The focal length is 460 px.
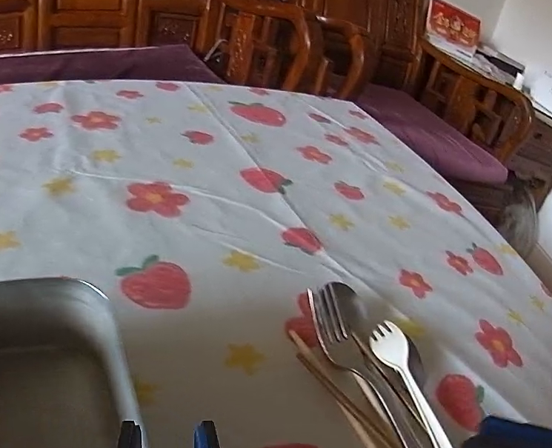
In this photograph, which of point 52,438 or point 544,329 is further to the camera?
point 544,329

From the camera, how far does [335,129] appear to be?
66.7 centimetres

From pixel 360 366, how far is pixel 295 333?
4.9 centimetres

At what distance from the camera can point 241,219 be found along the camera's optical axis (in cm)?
39.3

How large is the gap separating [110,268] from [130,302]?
0.04 m

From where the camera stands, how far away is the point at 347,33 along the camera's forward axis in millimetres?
888

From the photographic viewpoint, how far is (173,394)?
0.23 m

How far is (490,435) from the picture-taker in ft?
0.62

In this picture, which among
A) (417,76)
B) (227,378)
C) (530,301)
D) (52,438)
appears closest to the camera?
(52,438)

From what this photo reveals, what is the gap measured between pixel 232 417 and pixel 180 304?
88 millimetres

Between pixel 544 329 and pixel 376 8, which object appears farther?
pixel 376 8

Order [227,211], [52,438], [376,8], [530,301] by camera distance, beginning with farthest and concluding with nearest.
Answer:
[376,8], [530,301], [227,211], [52,438]

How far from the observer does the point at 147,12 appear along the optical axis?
1.14 metres

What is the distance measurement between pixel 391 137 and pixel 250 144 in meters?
0.30

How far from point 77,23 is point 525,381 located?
1227mm

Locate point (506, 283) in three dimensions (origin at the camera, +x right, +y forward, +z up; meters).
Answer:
(0.266, 0.471, -0.052)

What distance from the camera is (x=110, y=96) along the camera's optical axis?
1.814ft

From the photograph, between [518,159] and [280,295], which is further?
[518,159]

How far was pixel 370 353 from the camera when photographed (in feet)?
0.98

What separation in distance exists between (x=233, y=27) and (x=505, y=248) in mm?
822

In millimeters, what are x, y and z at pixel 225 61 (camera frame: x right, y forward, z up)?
(-108, 1112, 419)

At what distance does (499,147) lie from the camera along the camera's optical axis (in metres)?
1.32

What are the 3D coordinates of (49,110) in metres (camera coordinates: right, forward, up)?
(-0.256, 0.482, 0.146)
